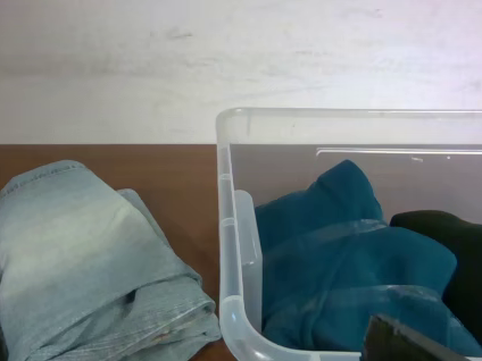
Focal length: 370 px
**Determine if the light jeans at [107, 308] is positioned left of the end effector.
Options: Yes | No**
Yes

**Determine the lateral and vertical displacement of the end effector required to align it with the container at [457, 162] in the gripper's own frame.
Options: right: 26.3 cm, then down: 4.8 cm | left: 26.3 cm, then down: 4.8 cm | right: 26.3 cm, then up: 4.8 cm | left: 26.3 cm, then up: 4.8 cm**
right: 26.3 cm, then down: 4.8 cm

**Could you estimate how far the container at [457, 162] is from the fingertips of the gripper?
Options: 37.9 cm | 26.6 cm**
37.9 cm

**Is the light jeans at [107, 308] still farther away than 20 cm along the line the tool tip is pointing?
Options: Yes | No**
No

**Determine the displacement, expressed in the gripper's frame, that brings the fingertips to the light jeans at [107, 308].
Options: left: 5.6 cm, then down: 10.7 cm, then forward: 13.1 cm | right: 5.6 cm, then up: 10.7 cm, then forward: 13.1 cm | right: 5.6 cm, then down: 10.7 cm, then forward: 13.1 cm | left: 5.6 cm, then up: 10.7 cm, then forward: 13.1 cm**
left: 5.6 cm, then down: 10.7 cm, then forward: 13.1 cm

